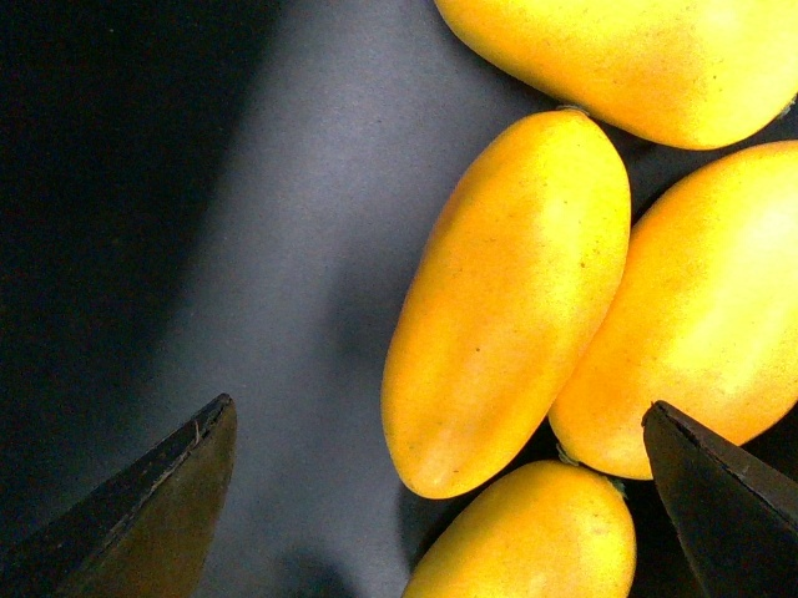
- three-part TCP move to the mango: 19 millimeters right / 10 millimeters up / 30 millimeters forward
